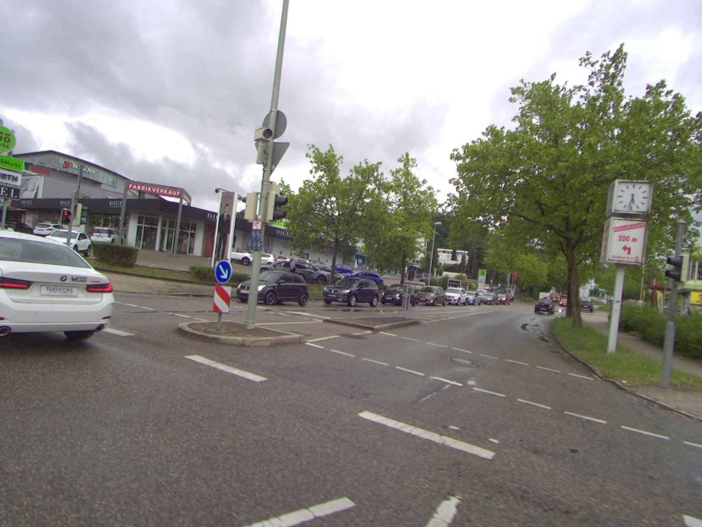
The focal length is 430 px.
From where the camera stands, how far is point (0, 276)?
4.75 metres

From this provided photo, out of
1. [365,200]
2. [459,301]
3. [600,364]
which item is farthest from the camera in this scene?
[459,301]

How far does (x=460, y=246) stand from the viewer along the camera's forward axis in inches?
925

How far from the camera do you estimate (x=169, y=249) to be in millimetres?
45403

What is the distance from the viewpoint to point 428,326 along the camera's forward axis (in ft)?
54.0

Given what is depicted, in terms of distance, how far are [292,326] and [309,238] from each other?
69.7 feet

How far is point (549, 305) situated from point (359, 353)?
3981 centimetres

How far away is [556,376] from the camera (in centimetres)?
953

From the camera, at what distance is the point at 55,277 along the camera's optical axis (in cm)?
503

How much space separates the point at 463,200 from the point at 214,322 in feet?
50.4

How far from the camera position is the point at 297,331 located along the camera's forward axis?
33.8 ft

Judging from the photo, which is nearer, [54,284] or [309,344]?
[54,284]

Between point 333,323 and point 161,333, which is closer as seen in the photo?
point 161,333

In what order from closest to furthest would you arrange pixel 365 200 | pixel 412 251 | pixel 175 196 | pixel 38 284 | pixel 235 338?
pixel 38 284, pixel 235 338, pixel 365 200, pixel 412 251, pixel 175 196

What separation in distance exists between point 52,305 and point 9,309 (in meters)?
0.42

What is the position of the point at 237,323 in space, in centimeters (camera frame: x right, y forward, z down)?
(-253, 963, 129)

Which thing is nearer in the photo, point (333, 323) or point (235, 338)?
point (235, 338)

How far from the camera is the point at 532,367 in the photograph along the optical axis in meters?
10.4

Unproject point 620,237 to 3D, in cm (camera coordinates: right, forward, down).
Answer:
(819, 1318, -75)

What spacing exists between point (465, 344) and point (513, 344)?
285cm

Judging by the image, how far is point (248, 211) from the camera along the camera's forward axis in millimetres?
9058

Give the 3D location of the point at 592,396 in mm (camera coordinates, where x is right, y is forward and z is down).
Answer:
(4485, 7963, 2374)

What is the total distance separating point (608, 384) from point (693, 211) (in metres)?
13.6
